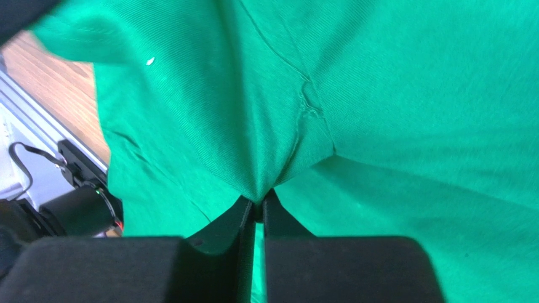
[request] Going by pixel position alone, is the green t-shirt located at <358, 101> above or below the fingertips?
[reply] Above.
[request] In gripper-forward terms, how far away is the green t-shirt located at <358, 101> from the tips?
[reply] About 27 mm.
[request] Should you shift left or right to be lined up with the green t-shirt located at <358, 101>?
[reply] Right.
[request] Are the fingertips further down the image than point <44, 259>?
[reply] No.
